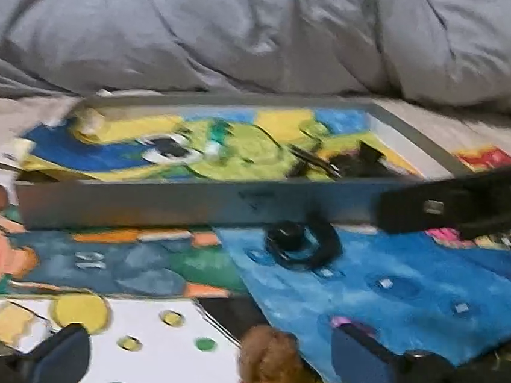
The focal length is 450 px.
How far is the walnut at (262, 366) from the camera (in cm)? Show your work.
Physical size ≈ 2.6 cm
Opposite edges: (240, 377), (298, 349)
Size in the image = √((298 − 240)² + (377 − 349)²) = 64 px
Distance from the camera = focal length × physical size ÷ size in the image = 450 × 2.6 ÷ 64 = 18.3 cm
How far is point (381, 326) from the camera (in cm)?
22.2
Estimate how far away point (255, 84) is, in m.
0.67
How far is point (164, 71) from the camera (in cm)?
64.6
